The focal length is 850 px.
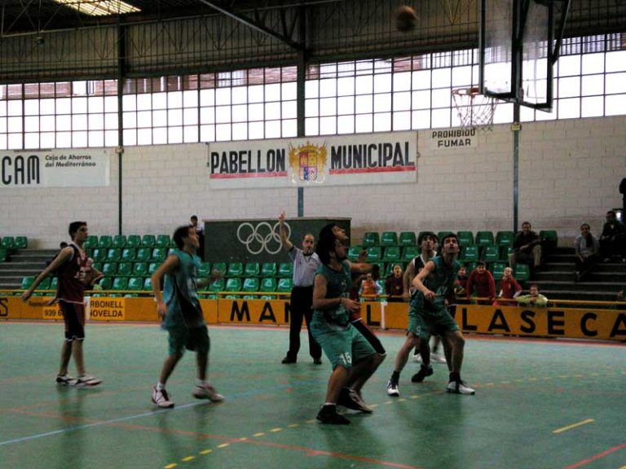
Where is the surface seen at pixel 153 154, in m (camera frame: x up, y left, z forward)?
(2.79, 5.54, 29.45)

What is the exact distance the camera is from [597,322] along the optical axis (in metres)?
17.3

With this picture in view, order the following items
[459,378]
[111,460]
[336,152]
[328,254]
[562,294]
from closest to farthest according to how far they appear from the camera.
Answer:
[111,460]
[328,254]
[459,378]
[562,294]
[336,152]

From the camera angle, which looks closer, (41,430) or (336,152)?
(41,430)

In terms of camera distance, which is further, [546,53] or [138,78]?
[138,78]

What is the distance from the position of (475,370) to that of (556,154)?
13.6m

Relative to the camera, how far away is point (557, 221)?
24359 mm

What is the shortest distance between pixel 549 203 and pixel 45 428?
62.7 ft

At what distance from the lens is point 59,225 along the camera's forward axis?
3041 cm

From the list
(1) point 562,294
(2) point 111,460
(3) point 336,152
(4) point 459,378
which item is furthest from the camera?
(3) point 336,152

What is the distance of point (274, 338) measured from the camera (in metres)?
17.7

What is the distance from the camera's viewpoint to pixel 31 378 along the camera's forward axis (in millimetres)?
11594

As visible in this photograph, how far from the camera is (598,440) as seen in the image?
750 cm

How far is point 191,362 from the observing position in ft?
43.2

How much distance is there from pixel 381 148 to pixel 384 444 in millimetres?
19946

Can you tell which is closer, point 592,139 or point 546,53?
point 546,53

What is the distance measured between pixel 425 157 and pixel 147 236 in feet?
32.0

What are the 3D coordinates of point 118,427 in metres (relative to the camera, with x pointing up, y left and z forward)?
(-1.84, 1.84, 8.04)

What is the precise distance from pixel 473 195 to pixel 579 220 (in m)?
3.18

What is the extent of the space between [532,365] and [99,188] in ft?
67.7

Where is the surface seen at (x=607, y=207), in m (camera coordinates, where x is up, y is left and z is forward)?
(0.76, -8.25, 23.72)

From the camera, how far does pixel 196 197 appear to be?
2903cm

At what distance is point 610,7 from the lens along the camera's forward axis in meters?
24.1
